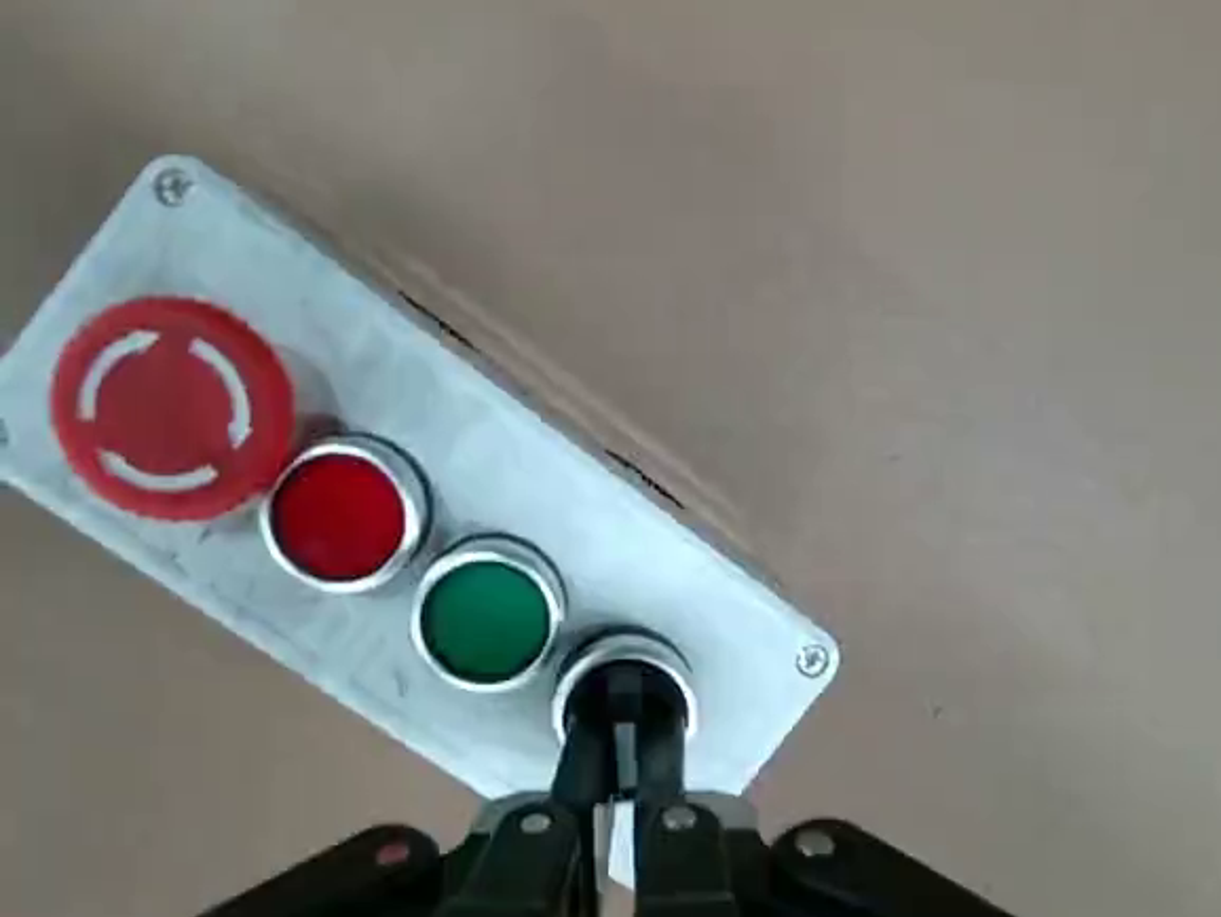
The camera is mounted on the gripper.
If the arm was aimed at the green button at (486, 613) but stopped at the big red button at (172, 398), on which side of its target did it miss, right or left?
left
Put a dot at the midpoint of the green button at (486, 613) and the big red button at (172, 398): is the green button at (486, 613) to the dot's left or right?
right
